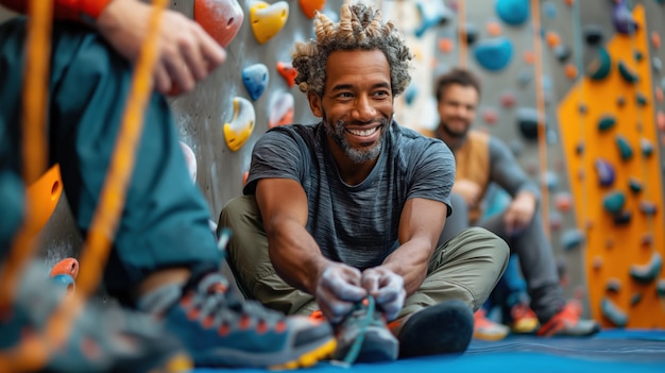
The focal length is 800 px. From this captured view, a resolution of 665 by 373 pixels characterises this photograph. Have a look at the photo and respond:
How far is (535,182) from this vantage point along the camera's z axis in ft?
12.7

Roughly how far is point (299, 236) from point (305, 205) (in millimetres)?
138

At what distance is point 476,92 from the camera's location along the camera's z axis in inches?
124

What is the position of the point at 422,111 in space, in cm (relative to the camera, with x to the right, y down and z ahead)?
(43, -36, 387)

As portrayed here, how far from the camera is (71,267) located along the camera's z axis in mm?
1499

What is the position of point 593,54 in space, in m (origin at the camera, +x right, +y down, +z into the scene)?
(1.27, -0.64, 3.93)

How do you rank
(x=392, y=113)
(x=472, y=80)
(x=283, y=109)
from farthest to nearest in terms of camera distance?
(x=472, y=80) > (x=283, y=109) > (x=392, y=113)

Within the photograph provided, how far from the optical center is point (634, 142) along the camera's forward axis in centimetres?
389

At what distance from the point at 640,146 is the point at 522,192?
1390 millimetres

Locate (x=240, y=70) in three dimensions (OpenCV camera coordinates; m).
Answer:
(-0.23, -0.30, 2.06)

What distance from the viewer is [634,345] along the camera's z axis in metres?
1.76

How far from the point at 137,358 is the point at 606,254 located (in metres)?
3.49

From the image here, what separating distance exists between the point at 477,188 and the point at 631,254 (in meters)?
1.24

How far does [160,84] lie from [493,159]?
7.47ft

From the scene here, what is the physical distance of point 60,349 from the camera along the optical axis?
604 mm

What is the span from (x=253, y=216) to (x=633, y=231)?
108 inches

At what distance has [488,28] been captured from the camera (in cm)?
396

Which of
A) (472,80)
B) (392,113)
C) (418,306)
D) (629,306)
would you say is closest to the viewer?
(418,306)

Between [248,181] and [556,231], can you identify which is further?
[556,231]

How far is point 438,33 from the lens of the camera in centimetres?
396

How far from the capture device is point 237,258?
1609mm

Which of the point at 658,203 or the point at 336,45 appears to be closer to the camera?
the point at 336,45
